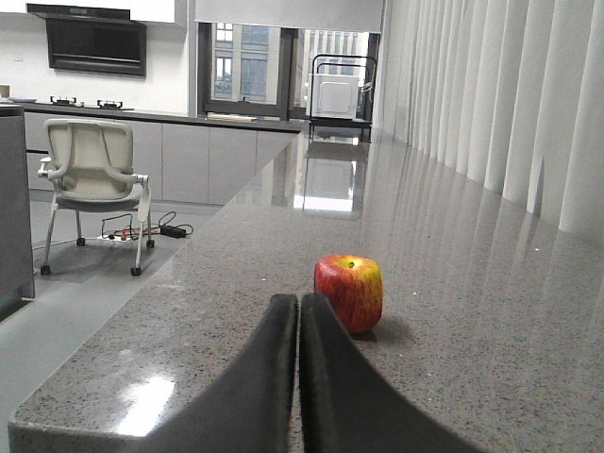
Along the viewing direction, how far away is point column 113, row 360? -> I'd say 368 millimetres.
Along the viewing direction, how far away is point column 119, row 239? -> I'd say 3267 millimetres.
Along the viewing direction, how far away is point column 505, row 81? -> I'd say 1243 millimetres.
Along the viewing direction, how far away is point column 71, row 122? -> I'd say 2432 millimetres.
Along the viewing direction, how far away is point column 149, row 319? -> I'd say 437 millimetres.
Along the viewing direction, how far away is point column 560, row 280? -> I'd say 620 millimetres.
